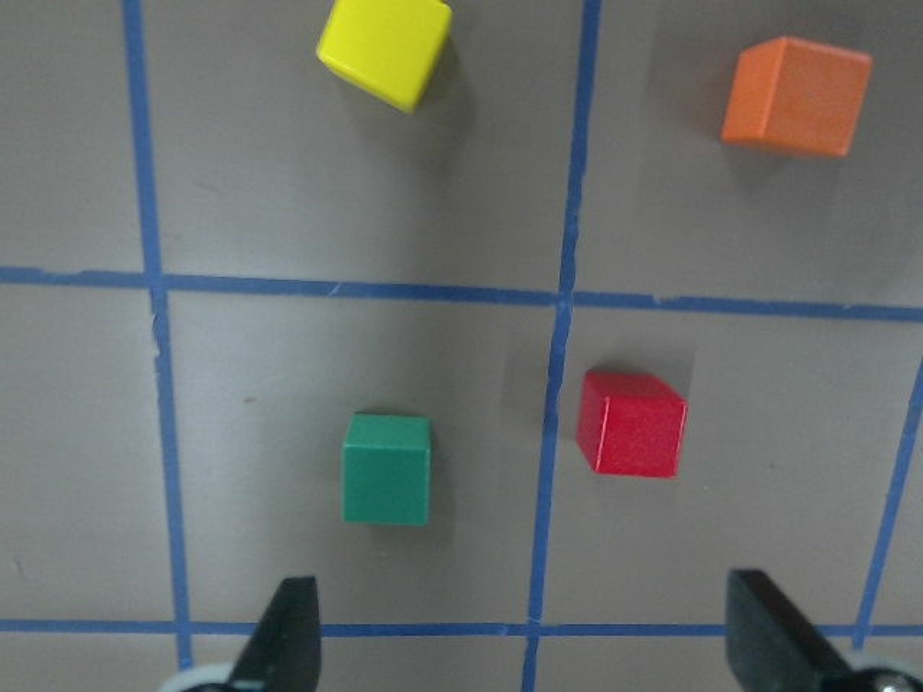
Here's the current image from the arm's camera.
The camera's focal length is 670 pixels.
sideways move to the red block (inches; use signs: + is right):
3.5
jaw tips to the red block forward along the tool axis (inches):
10.0
